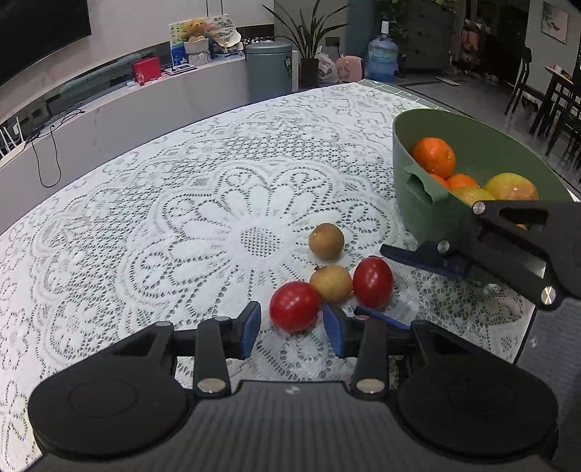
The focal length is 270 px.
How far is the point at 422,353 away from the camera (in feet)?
0.24

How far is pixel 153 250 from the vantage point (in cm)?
21.2

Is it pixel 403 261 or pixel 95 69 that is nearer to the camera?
pixel 403 261

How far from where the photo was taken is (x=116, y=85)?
3.589 ft

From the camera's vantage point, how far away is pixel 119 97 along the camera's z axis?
963mm

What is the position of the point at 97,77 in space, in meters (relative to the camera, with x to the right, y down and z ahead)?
(-1.078, -0.917, 0.996)

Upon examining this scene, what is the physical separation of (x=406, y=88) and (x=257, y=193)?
7.590 ft

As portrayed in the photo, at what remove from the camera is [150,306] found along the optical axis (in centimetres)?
17.6

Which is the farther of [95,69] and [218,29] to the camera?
[218,29]

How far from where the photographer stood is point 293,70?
1.49m

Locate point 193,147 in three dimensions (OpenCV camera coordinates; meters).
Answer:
(-0.130, -0.126, 0.328)

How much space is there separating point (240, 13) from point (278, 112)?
153.1 cm

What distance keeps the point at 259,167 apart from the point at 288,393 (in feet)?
0.86

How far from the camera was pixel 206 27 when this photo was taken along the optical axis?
1.14 m

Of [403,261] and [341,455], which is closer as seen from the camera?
[341,455]

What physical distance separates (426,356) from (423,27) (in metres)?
3.13

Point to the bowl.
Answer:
(421, 203)

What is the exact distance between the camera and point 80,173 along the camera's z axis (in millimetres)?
1024
